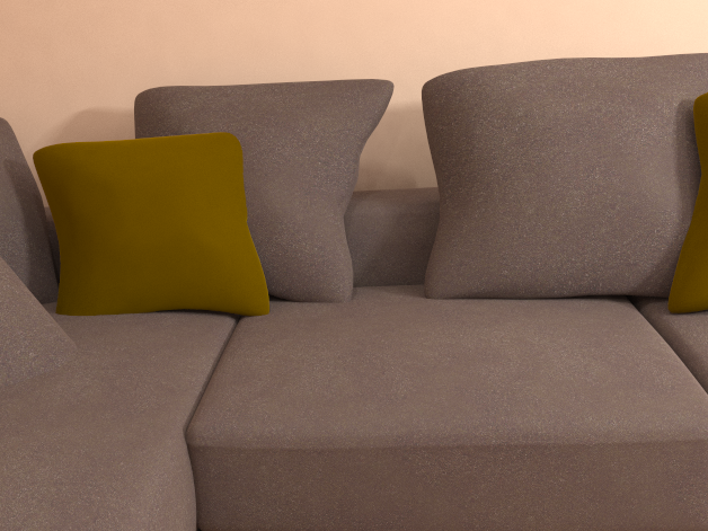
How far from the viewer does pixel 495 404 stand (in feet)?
6.18

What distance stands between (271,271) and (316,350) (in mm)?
484

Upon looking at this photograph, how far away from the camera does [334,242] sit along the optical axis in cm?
261

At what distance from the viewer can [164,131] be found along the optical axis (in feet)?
9.14

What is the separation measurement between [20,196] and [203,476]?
1.19 meters

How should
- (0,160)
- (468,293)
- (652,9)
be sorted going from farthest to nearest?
(652,9)
(0,160)
(468,293)

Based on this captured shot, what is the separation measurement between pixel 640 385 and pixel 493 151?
80 cm

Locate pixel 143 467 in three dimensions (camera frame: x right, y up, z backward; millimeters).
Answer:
(-364, -349, -1693)

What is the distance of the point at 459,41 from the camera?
3.07 metres

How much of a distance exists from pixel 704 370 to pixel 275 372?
2.83ft

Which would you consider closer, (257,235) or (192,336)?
(192,336)

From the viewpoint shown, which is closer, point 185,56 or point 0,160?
point 0,160

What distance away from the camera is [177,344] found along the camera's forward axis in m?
2.29

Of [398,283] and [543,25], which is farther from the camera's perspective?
[543,25]

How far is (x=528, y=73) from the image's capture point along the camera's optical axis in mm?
2602

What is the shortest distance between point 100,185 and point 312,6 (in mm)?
939

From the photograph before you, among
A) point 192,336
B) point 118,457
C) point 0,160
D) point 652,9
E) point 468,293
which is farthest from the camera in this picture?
point 652,9

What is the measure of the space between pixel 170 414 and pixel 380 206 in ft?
3.42

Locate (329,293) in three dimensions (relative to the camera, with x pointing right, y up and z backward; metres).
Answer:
(-0.06, -0.07, -2.59)

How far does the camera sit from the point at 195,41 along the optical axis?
10.1 ft

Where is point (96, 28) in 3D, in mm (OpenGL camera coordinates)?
(-797, 731, -3089)

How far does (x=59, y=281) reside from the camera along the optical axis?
9.25 feet

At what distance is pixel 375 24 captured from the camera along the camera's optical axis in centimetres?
306
